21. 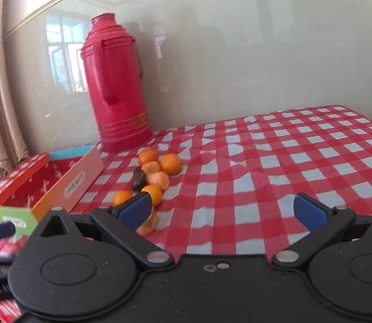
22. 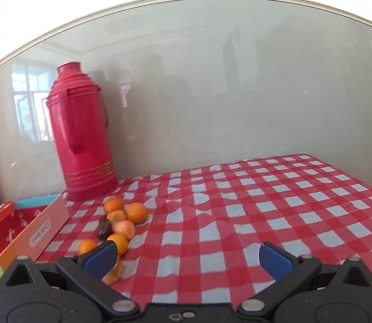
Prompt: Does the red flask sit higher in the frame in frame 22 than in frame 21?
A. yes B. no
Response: B

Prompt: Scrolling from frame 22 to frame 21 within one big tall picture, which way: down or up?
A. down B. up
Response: A

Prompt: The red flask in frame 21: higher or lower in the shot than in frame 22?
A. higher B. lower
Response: A

